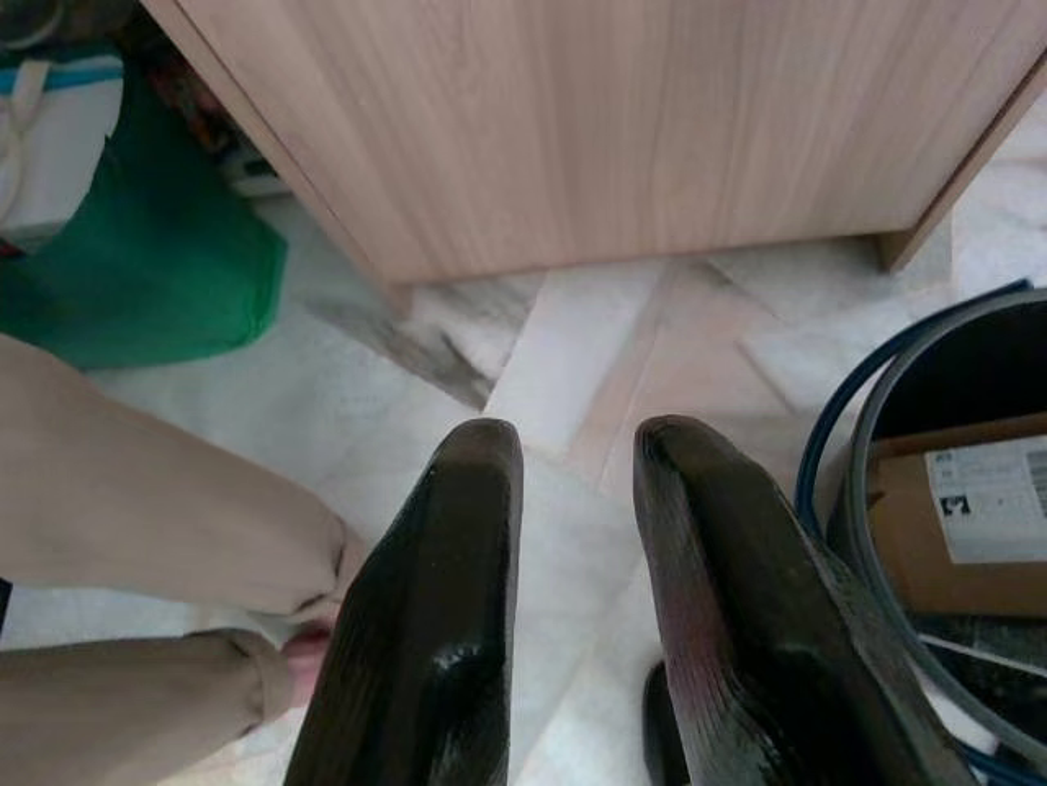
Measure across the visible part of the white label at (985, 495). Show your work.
Physical span ≈ 9.0 cm
Edges: (985, 446), (985, 562)
Span in pixels = 562 - 446 = 116 px
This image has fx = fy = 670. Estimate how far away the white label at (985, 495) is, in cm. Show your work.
Depth = focal length * physical span / span in pixels = 670 * 9.0 / 116 = 52.0 cm
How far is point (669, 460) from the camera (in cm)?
7.9
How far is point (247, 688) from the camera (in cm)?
52.8
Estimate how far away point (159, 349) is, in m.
0.82
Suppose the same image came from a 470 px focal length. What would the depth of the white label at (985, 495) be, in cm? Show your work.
Depth = focal length * physical span / span in pixels = 470 * 9.0 / 116 = 36.5 cm
